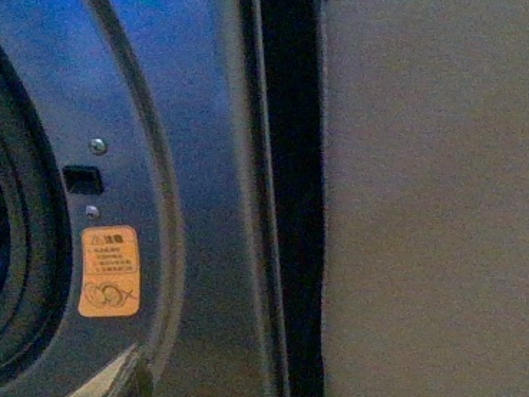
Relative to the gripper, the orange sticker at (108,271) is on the left.
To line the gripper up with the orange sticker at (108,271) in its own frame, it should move 117 mm left and 93 mm down.
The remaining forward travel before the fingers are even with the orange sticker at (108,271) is 159 mm.
